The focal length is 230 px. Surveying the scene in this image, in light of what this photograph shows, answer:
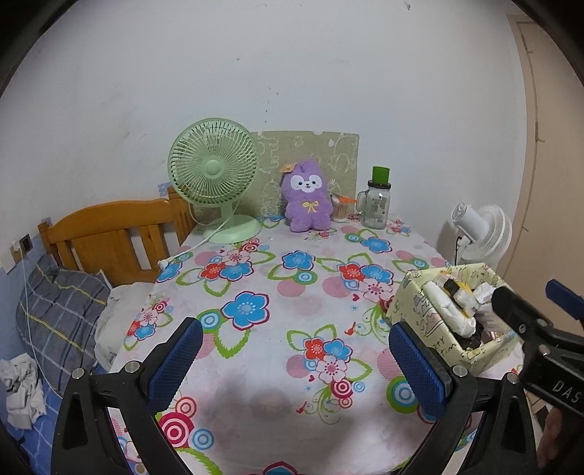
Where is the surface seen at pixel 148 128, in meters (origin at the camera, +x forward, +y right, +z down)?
(0.544, -0.489, -0.424)

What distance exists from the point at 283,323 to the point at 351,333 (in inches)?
4.28

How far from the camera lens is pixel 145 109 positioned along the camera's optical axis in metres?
0.506

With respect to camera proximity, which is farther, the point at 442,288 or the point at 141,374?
the point at 442,288

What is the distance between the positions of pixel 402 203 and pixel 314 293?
596 mm

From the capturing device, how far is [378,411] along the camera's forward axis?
20.8 cm

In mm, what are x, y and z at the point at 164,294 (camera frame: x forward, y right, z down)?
(398, -264, 79)

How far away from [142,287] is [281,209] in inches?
20.09

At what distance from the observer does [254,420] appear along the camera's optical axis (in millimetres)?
206

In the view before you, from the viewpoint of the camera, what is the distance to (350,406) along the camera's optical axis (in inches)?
8.64

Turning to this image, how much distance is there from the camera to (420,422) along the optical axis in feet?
0.598

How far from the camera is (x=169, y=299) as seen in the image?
0.383 m

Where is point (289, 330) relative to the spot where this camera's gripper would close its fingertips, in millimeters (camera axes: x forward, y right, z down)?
(204, -7, 81)

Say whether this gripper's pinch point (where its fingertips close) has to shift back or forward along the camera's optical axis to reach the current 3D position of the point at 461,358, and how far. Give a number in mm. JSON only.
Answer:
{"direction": "forward", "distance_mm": 31}

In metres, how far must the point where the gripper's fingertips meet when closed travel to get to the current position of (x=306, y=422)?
0.174

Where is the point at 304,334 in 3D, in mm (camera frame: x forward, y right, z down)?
(327, 16, 119)

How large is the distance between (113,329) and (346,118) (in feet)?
2.961

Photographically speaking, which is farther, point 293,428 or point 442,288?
point 442,288

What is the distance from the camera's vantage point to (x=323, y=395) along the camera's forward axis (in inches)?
9.29

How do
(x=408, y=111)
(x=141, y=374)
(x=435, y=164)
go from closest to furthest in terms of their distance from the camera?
(x=141, y=374) < (x=408, y=111) < (x=435, y=164)

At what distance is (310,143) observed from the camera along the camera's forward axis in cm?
65.2

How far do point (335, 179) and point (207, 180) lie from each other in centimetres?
43.1

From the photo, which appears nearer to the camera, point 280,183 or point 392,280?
point 392,280

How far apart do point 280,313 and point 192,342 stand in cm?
27.7

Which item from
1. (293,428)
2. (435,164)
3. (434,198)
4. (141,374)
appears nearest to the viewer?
(141,374)

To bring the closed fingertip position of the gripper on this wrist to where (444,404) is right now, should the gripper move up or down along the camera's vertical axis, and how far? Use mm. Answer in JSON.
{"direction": "down", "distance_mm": 17}

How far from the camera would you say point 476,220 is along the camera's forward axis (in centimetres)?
64.1
